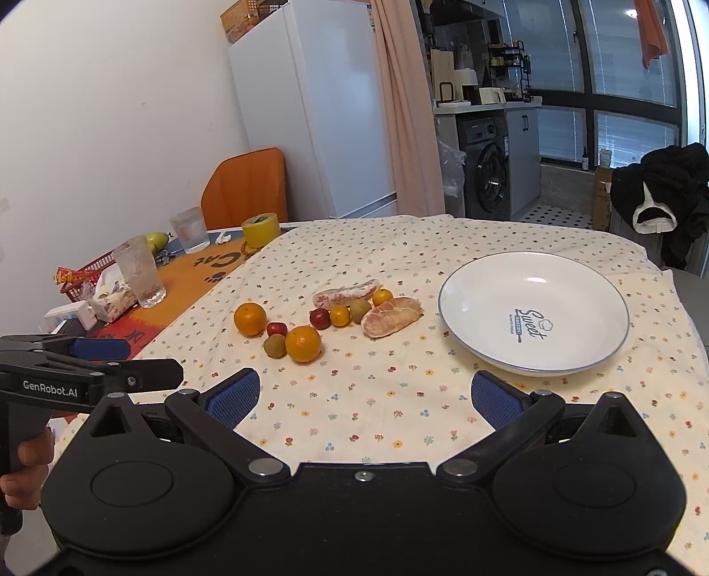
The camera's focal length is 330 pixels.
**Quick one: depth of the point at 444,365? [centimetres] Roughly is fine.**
Its depth is about 31 cm.

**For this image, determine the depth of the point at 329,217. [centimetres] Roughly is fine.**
Its depth is about 119 cm.

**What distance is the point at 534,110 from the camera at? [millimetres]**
Estimated at 2046 mm.

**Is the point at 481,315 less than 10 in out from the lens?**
No

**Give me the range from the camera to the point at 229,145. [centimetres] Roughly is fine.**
The camera is 130 cm from the point at 229,145.

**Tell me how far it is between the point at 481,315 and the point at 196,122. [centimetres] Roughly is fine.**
I'd say 140 cm.

